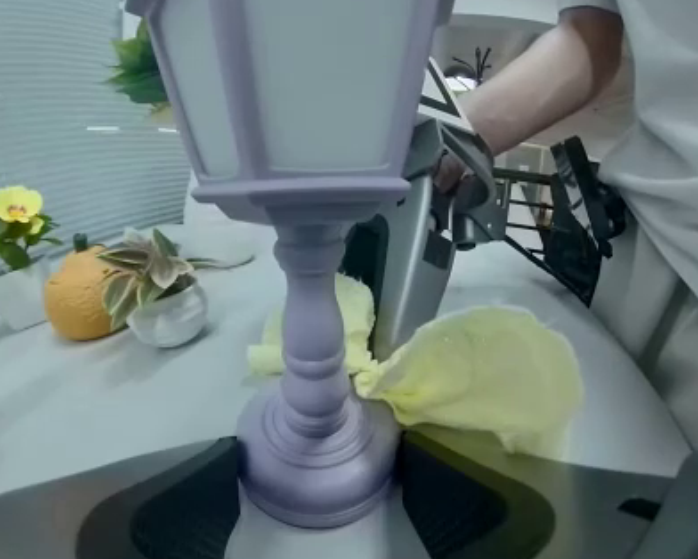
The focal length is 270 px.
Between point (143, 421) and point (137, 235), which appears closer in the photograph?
point (143, 421)

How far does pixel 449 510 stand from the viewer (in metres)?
0.058

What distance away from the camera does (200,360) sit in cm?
16.0

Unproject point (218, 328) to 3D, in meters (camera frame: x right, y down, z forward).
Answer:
(-0.107, 0.039, 0.201)

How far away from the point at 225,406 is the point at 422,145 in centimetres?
17.0

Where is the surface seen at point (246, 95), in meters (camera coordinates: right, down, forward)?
(-0.016, -0.030, 0.037)

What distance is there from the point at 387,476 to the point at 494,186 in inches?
6.16

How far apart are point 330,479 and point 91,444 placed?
12.9 cm

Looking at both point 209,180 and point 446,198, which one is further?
point 446,198

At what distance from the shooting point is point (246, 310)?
231 mm

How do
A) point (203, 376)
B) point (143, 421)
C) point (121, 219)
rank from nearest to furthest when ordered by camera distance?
1. point (143, 421)
2. point (203, 376)
3. point (121, 219)

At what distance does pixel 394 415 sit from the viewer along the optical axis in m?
0.106

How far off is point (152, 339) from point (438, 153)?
0.208m

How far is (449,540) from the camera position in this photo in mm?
55

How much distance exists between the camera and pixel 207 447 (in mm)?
69

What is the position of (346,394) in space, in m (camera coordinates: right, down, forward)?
(0.000, 0.037, 0.082)

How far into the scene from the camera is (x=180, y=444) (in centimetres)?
10.0

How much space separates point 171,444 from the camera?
0.099m

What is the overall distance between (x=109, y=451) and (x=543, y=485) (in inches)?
6.83

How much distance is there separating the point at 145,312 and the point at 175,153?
3.137ft

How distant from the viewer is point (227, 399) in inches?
5.16

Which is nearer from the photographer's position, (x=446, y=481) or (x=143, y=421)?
(x=446, y=481)

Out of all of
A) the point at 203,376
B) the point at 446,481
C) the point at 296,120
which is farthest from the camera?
the point at 203,376
